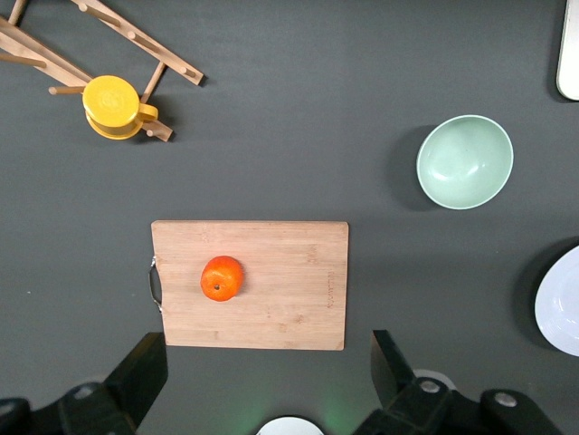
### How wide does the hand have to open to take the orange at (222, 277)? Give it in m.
0.066 m

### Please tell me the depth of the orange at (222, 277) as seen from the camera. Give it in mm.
551 mm

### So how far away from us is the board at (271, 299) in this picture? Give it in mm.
618 mm

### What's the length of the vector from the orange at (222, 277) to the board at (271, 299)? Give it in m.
0.111 m

